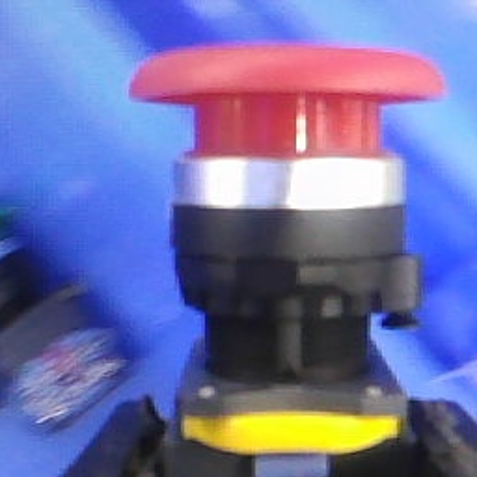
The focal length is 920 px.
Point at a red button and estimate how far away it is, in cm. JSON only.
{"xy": [271, 101], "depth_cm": 9.8}
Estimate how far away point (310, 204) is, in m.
0.10
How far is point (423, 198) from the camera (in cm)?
23.9
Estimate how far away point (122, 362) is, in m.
0.31
